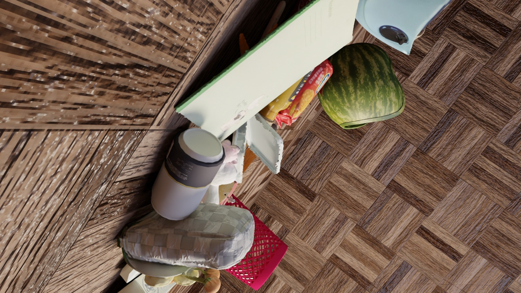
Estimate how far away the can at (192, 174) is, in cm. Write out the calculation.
Edges: (208, 131), (165, 218)
Real span: about 12.2 cm
Span in the image = sqrt((208 - 165)^2 + (218 - 131)^2) = 97 px
Focal length: about 370 px
Depth = focal length * real span / span in the image = 370 * 12.2 / 97 = 46.5 cm
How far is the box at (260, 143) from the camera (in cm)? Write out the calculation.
Edges: (236, 129), (279, 171)
Real span: about 10.8 cm
Span in the image = sqrt((279 - 236)^2 + (171 - 129)^2) = 60 px
Depth = focal length * real span / span in the image = 370 * 10.8 / 60 = 66.6 cm
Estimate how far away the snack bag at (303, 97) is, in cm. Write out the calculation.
Edges: (330, 62), (279, 127)
Real span: about 17.2 cm
Span in the image = sqrt((330 - 279)^2 + (127 - 62)^2) = 83 px
Depth = focal length * real span / span in the image = 370 * 17.2 / 83 = 76.7 cm
